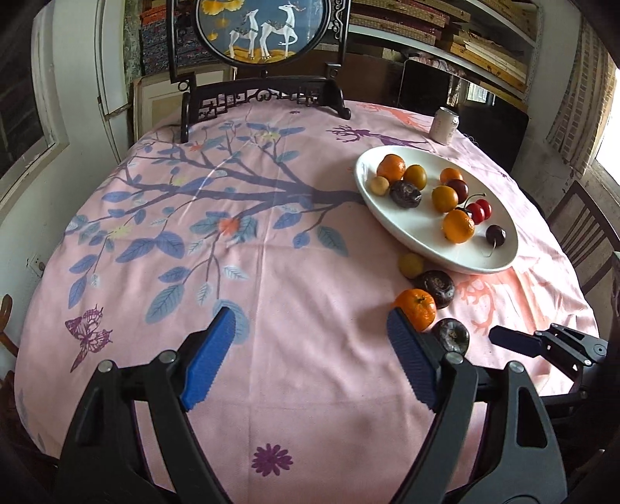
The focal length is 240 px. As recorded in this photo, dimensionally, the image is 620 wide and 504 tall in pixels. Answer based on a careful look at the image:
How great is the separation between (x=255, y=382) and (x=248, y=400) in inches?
0.57

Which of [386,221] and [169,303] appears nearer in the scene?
[169,303]

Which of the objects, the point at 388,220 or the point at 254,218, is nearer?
the point at 388,220

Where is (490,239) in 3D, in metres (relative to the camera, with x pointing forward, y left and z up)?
(0.250, -0.240, 0.008)

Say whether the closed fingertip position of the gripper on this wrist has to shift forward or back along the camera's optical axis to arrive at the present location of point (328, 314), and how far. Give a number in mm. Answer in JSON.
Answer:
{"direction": "forward", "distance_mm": 59}

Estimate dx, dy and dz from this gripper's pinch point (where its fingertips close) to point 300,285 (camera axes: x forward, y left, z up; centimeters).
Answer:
(7.4, 0.8, 0.1)

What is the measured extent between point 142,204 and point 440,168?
466mm

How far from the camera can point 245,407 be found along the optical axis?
0.435 feet

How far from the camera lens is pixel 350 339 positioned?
0.579 feet

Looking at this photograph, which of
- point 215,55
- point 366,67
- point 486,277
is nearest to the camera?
point 486,277

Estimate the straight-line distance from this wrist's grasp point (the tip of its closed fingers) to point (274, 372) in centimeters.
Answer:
6.6

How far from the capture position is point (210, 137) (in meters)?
0.393

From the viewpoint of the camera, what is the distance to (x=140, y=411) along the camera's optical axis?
11.0cm

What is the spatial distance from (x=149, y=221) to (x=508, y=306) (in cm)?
44.2

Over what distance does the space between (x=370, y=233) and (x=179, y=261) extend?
201 mm

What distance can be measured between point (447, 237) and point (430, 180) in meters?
0.140

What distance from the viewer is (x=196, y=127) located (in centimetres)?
42.5

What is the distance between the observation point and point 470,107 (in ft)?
5.603

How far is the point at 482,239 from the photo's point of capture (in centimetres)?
26.4

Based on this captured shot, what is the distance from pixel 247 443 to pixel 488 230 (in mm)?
349

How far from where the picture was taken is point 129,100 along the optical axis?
35.36 inches

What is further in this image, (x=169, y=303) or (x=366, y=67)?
(x=366, y=67)

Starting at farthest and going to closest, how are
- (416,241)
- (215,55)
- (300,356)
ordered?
1. (215,55)
2. (416,241)
3. (300,356)

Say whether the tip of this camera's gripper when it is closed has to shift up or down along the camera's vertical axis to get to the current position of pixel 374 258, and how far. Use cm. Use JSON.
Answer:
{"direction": "up", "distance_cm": 2.2}

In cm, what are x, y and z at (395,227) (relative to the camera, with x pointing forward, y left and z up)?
(21.6, -8.1, 1.7)

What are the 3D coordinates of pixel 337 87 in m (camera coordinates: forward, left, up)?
(0.482, -0.067, 0.385)

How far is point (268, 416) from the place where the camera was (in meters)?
0.131
